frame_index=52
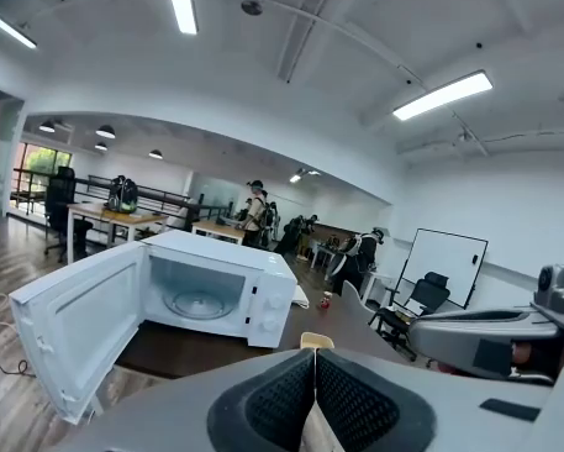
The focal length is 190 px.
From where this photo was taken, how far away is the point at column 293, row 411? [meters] 0.06 m
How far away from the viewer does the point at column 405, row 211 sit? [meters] 3.21 m
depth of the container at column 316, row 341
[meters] 0.58 m
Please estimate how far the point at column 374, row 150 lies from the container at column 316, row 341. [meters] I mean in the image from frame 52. 3.70 m
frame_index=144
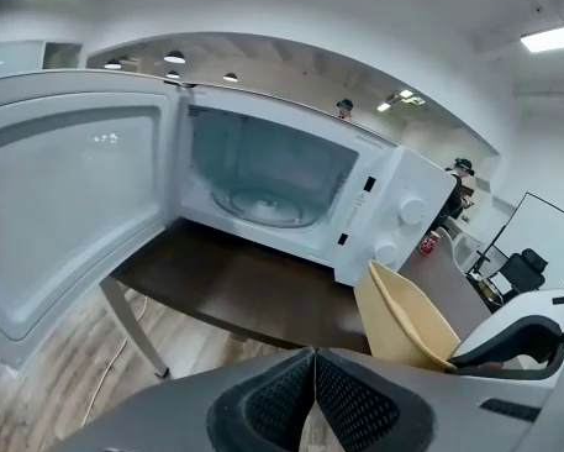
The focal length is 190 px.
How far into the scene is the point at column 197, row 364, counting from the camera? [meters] 0.71 m
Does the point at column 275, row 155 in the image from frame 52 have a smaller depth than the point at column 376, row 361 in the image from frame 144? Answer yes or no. no
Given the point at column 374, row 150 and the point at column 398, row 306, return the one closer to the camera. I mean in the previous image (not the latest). the point at column 398, row 306
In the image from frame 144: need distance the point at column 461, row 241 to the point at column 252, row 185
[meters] 3.33 m
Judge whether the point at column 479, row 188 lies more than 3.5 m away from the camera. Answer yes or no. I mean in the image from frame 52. no
